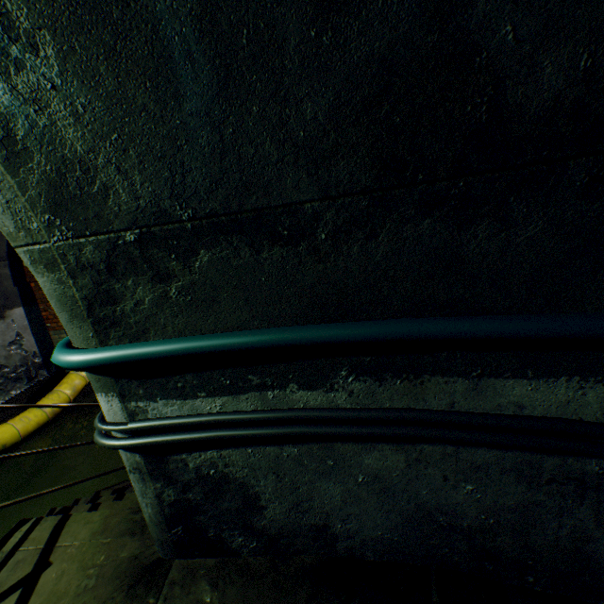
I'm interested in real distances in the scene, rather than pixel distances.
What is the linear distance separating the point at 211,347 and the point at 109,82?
43.9 inches

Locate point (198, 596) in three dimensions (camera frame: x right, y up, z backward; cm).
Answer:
(-65, -185, -190)

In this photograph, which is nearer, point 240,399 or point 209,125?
point 209,125

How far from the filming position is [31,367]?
6.29 metres

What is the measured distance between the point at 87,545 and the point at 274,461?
1.81 metres

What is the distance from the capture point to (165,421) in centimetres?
175

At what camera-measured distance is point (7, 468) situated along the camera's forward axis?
464cm

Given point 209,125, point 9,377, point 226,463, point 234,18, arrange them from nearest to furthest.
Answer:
point 234,18
point 209,125
point 226,463
point 9,377

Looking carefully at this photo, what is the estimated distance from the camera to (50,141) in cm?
119

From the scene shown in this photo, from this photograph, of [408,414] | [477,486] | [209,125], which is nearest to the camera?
[209,125]

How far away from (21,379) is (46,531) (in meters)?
4.97

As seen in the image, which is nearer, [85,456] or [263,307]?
[263,307]

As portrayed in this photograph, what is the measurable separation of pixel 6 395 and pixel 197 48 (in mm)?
7526

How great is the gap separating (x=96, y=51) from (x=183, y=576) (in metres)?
2.87

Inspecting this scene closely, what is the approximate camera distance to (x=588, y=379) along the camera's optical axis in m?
1.29

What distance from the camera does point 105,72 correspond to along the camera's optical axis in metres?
1.05

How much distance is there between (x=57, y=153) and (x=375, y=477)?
7.30 feet

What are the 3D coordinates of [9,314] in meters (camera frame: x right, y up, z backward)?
(-5.77, -0.25, -5.96)

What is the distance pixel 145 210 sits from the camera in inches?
53.6

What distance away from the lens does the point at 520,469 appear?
1514mm

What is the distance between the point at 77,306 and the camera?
1.59 m

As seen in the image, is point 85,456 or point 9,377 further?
point 9,377

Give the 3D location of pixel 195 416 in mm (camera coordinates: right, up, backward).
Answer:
(-612, -661, -1742)
